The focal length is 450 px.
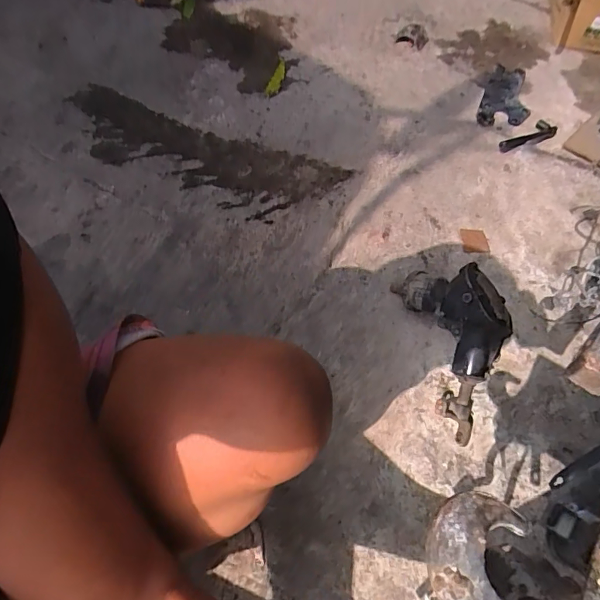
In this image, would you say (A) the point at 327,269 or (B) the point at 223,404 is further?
(A) the point at 327,269

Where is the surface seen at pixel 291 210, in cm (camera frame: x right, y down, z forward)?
(-1.7, -17.7, 89.1)

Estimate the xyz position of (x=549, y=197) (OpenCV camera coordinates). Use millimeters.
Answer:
(511, -209, 923)

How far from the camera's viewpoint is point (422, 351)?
2.367 ft

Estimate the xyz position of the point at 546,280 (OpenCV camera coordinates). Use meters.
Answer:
(0.442, -0.035, 0.809)

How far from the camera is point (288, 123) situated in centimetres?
102.9

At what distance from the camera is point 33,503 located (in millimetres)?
210

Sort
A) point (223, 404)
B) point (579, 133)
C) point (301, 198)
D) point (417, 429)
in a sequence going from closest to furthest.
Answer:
1. point (223, 404)
2. point (417, 429)
3. point (301, 198)
4. point (579, 133)

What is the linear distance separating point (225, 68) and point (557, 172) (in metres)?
0.80

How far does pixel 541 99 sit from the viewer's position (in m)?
1.16

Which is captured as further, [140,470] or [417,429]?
[417,429]

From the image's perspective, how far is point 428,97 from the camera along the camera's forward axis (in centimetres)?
114.6

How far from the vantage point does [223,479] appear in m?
0.29

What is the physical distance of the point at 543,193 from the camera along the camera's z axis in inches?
36.49

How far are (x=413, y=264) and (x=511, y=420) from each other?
29.8 cm

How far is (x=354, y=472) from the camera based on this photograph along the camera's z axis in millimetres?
624

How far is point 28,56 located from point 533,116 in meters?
1.22

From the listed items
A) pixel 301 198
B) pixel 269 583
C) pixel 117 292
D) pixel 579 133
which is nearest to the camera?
pixel 269 583

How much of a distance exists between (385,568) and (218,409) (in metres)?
0.42

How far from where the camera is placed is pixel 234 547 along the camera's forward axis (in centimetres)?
58.9

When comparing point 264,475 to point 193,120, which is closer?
point 264,475

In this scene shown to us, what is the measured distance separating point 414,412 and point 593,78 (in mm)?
1158

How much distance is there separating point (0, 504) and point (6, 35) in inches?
51.09
